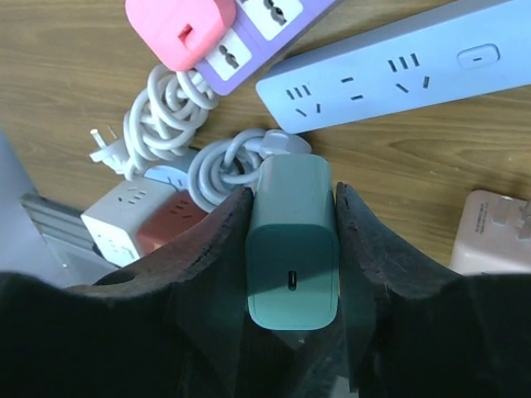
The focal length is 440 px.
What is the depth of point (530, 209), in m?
0.243
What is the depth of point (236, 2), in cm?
24.8
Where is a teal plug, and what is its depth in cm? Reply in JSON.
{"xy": [292, 250], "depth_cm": 12.7}
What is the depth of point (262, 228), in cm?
12.5
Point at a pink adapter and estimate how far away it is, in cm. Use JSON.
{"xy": [180, 8], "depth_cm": 24.7}
